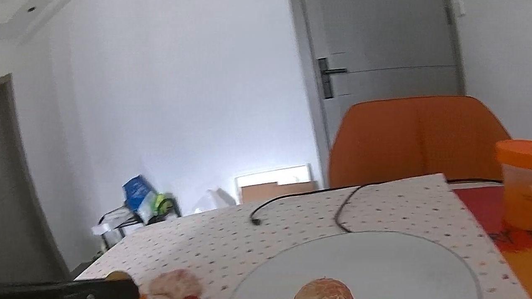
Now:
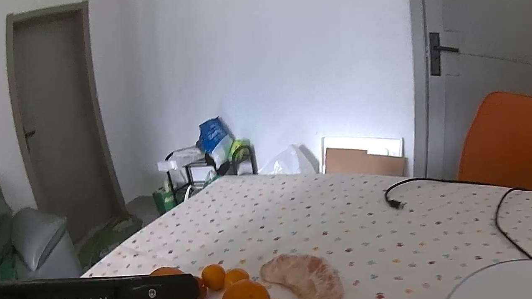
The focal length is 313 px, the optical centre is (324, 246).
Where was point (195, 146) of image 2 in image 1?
[123, 206]
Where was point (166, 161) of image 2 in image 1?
[99, 224]
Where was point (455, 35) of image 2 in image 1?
[342, 56]
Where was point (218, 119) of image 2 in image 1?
[140, 177]
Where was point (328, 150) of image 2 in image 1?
[243, 189]
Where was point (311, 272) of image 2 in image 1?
[178, 281]
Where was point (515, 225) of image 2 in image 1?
[354, 215]
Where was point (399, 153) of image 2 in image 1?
[307, 178]
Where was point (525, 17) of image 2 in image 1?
[407, 23]
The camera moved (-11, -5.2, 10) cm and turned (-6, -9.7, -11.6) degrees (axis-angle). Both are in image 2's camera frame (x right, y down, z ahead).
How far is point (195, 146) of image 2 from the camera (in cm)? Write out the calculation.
Match in image 1: (123, 206)
Lens distortion: too large to triangulate
Estimated depth ≈ 191.4 cm
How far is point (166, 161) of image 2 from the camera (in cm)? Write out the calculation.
Match in image 1: (99, 224)
Lens distortion: too large to triangulate
Estimated depth ≈ 189.0 cm
